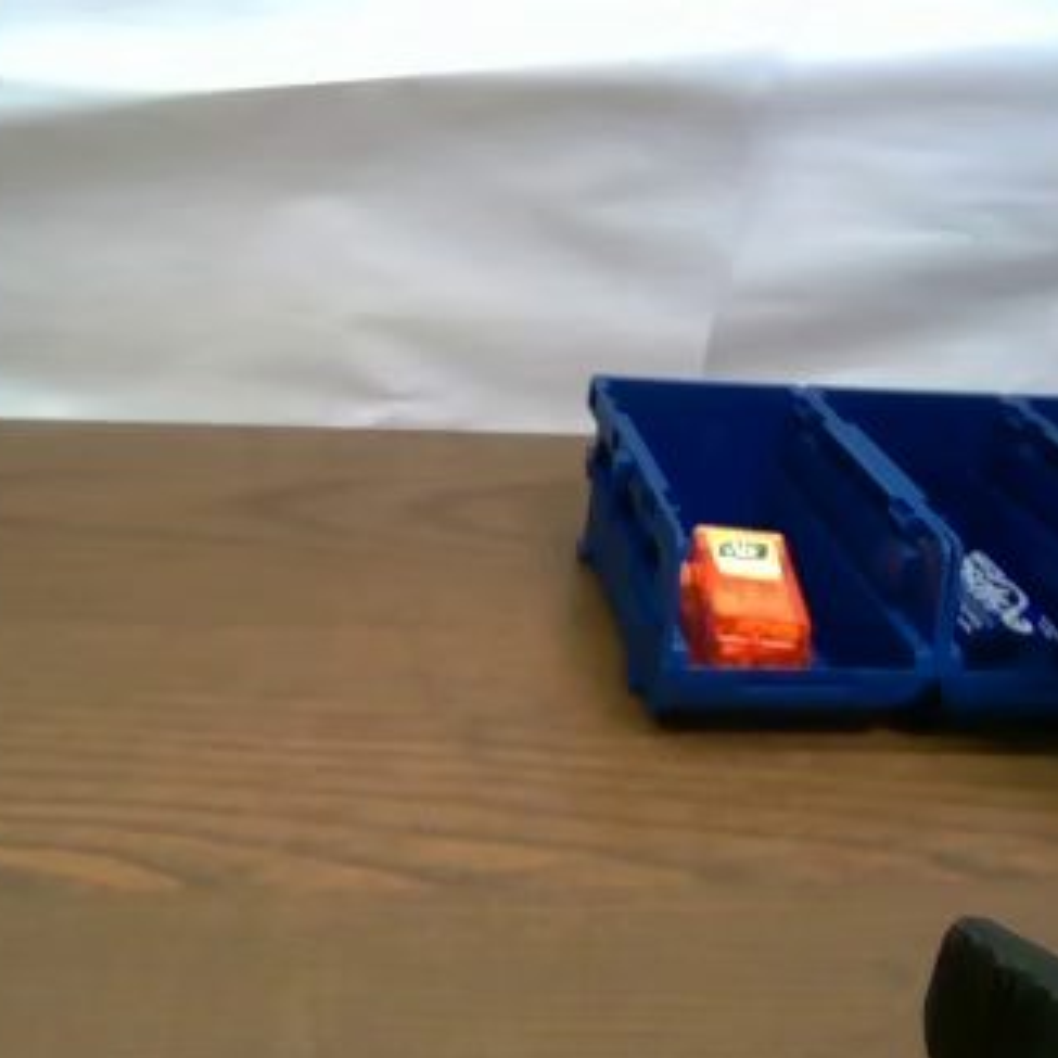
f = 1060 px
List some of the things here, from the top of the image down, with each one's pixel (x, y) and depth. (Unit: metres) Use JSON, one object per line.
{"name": "blue plastic bin", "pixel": [665, 457], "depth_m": 0.498}
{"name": "orange snack package", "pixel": [743, 603], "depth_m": 0.392}

